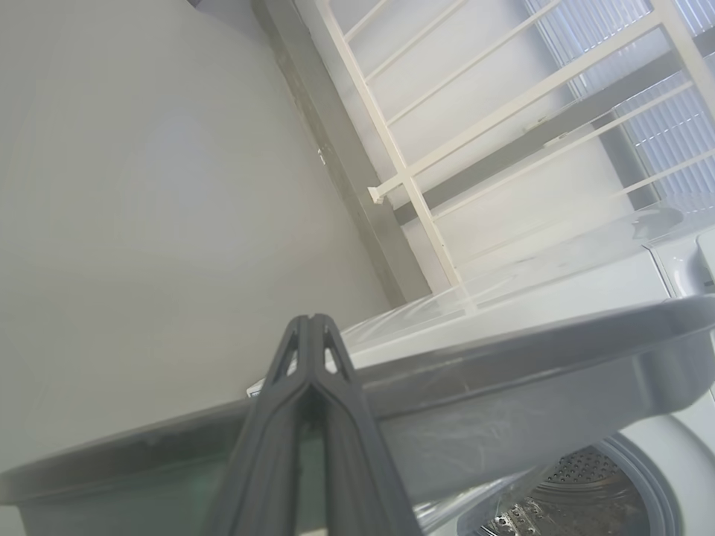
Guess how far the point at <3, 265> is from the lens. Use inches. 17.5 in.
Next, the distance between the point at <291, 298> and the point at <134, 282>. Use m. 0.349 m.
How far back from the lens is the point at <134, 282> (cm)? 58.9 cm.
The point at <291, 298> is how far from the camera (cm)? 84.7 cm.
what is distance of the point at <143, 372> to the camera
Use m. 0.549 m.
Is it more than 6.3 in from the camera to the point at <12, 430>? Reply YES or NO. YES.
